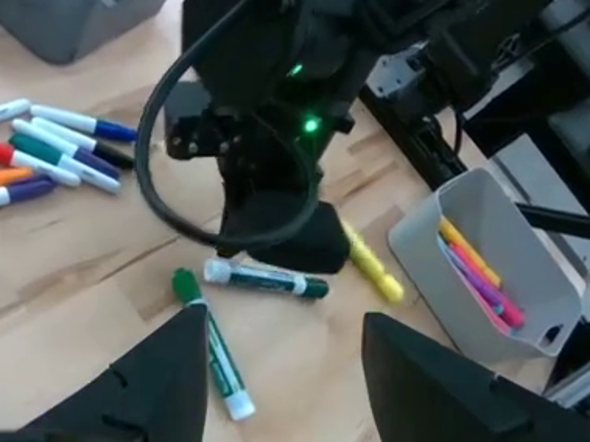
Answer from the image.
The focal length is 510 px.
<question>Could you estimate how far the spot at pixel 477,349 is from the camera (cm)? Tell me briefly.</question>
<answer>53.2 cm or so.</answer>
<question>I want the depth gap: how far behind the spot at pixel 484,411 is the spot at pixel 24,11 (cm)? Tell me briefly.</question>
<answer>32.5 cm more distance.</answer>
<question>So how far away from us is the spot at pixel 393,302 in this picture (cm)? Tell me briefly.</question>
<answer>Depth: 52.5 cm.</answer>
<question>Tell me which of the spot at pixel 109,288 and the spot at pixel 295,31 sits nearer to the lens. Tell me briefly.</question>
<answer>The spot at pixel 295,31 is nearer the lens.</answer>
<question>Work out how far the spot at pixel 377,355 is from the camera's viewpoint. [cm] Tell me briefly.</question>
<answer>Around 9.7 cm.</answer>
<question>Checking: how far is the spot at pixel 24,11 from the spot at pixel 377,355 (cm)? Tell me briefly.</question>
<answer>It comes to 42.3 cm.</answer>
